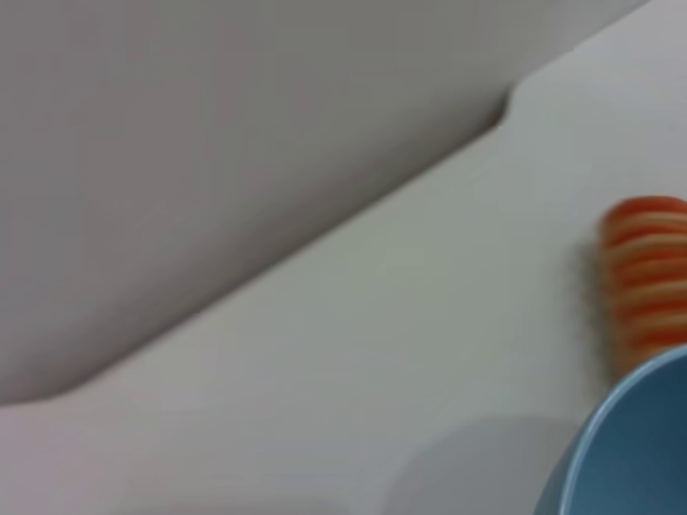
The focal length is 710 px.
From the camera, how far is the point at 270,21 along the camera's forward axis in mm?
315

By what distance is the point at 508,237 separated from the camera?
408 mm

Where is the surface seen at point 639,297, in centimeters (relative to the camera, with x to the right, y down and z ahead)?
(14.0, 1.9, 33.9)

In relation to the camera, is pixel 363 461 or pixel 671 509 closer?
pixel 671 509

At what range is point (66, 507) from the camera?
0.299m

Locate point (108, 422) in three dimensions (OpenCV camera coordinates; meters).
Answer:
(-0.107, 0.075, 0.327)

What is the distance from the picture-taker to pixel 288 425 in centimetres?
32.6

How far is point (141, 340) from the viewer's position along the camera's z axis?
1.268 ft

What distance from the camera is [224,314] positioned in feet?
1.214

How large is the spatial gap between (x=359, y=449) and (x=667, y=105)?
336 mm

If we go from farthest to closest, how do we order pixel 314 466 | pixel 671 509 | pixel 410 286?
pixel 410 286
pixel 314 466
pixel 671 509

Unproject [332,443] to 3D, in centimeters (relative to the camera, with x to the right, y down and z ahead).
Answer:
(-0.5, 8.4, 32.1)

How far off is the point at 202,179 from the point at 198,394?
0.103 m

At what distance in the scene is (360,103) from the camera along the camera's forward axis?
1.303 feet

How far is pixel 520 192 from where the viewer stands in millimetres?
435

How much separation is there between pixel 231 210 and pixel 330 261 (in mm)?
61

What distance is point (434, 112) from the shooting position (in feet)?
1.500

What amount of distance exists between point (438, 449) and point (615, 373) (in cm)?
9.8

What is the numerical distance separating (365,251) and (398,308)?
4.5cm

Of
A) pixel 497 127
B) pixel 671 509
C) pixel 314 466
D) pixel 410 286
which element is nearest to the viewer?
pixel 671 509

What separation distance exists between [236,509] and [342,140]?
20.8cm

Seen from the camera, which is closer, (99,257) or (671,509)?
(671,509)

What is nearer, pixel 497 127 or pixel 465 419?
pixel 465 419
